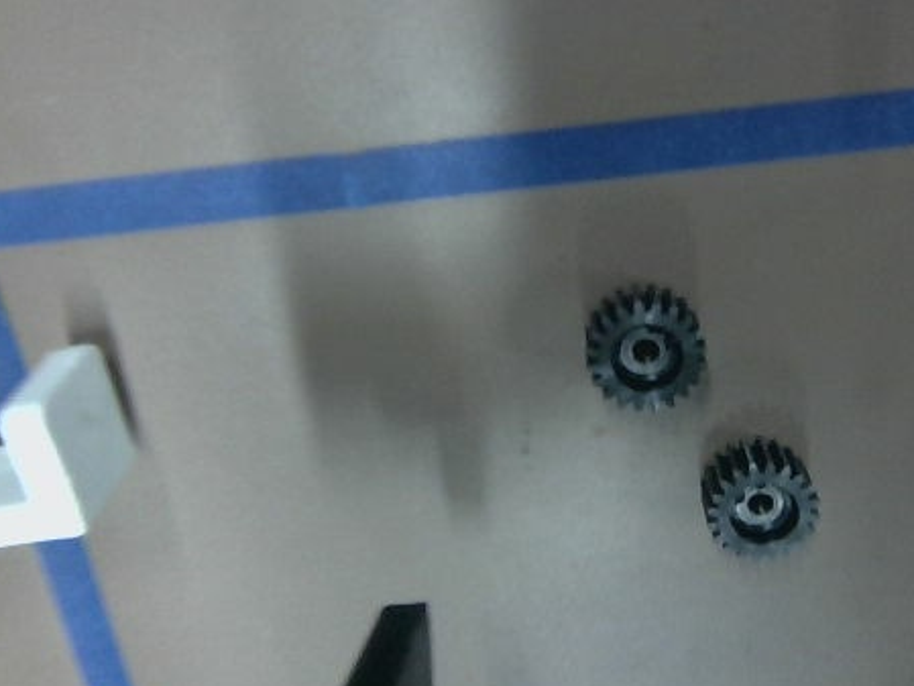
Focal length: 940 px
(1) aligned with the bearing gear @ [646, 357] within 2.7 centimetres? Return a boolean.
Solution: False
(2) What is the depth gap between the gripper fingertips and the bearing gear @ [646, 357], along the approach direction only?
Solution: 1.8 centimetres.
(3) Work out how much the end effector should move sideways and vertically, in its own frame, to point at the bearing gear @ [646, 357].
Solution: Left by 0.4 centimetres; up by 4.4 centimetres.
